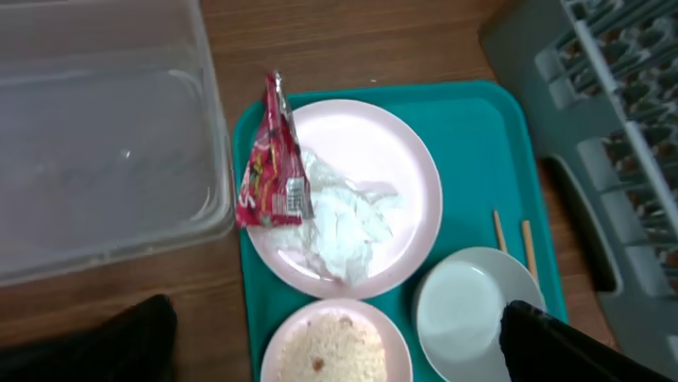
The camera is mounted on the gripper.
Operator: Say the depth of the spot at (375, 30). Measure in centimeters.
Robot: Its depth is about 37.5 centimeters.
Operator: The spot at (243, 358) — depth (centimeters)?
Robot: Its depth is about 30.5 centimeters.
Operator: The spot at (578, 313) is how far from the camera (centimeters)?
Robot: Looks like 36.1 centimeters.
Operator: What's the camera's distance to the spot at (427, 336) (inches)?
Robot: About 12.6 inches.
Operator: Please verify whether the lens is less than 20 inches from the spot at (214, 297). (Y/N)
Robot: Y
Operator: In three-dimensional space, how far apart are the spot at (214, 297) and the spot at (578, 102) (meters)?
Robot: Close to 0.380 meters.
